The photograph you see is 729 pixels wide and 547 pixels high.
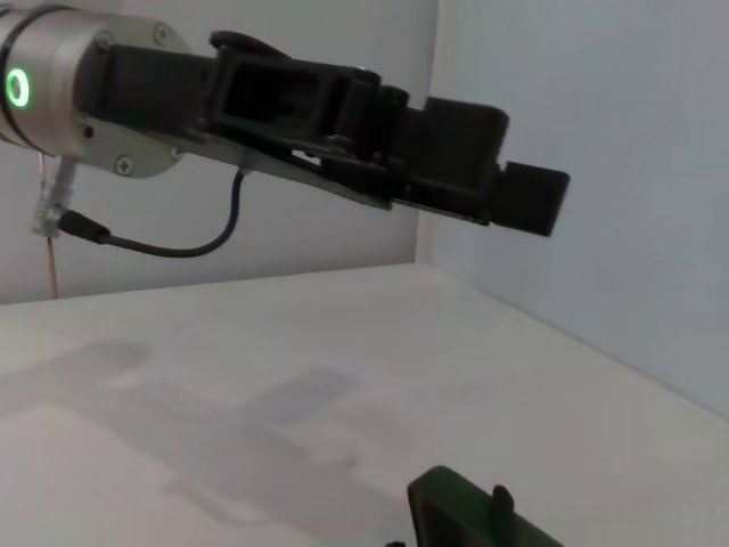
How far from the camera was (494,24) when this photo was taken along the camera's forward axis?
617mm

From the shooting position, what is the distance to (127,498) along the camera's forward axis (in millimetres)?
354

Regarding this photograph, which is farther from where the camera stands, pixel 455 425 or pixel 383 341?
pixel 383 341

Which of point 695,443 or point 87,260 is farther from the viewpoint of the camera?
point 87,260

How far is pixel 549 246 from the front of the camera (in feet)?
1.925

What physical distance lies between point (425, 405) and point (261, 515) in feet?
0.496

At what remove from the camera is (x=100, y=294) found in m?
0.621

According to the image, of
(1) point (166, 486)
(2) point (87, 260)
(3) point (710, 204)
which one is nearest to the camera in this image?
(1) point (166, 486)

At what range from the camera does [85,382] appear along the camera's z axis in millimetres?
467

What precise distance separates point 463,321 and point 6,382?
0.354 metres

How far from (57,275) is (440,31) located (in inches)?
16.75

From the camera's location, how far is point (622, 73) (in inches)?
19.84

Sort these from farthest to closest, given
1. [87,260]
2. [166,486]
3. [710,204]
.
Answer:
1. [87,260]
2. [710,204]
3. [166,486]

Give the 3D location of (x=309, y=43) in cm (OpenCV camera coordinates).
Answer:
(-5.9, -21.5, 64.5)

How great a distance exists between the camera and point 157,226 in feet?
2.069

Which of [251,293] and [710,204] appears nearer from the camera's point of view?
[710,204]

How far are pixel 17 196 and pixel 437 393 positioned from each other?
37.2cm

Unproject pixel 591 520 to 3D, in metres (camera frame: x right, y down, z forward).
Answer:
(0.114, 0.128, 0.362)

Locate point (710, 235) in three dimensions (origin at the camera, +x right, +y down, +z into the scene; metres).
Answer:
(0.222, -0.026, 0.457)

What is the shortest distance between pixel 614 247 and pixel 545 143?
0.111 meters

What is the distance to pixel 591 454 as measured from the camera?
1.373 feet

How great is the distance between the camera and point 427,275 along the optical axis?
0.725 meters

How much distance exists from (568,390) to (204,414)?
0.252m
